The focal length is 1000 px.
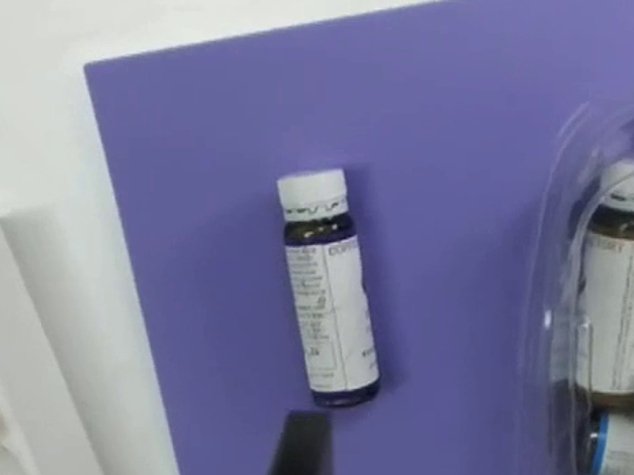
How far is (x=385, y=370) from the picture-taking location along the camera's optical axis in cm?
35.5

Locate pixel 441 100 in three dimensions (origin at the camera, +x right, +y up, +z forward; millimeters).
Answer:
(42, 45, 334)

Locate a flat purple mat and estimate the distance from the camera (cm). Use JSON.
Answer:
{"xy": [442, 103], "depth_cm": 33.4}

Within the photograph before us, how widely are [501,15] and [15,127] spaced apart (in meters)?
0.174

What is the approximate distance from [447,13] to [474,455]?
153 millimetres

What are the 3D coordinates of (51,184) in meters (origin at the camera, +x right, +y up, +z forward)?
(-0.093, 0.018, 0.372)

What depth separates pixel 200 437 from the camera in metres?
0.377

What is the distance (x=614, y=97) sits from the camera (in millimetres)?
322

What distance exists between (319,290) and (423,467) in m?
0.081

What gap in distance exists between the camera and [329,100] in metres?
0.343

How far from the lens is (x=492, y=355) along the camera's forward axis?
1.133ft

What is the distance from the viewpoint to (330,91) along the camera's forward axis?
1.124ft

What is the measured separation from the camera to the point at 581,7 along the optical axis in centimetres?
32.0

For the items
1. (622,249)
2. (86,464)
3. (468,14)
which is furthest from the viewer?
(86,464)

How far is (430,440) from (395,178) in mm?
95

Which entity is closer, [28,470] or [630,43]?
[630,43]

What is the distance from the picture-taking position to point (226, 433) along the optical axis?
37.4 centimetres

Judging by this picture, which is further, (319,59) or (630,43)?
(319,59)
